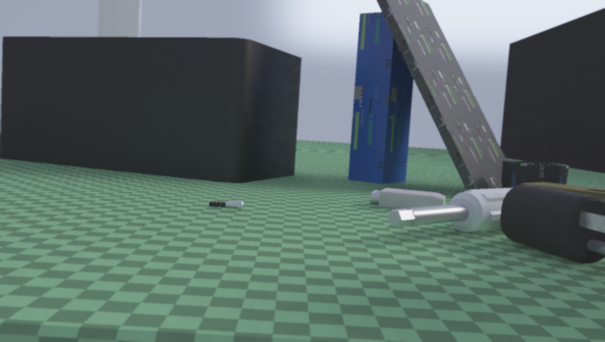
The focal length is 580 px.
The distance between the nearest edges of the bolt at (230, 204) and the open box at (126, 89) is 14.9 centimeters.
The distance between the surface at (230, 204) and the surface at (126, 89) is 23.5 centimeters.
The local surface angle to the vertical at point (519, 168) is 1°.
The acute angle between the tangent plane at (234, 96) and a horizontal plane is 90°.
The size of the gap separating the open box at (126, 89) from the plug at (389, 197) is 13.1 centimeters.
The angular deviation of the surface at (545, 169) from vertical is 1°.
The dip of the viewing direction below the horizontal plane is 4°.
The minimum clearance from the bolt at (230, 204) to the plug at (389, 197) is 9.6 centimeters.
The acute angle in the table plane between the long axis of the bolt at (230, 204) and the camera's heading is 86°.
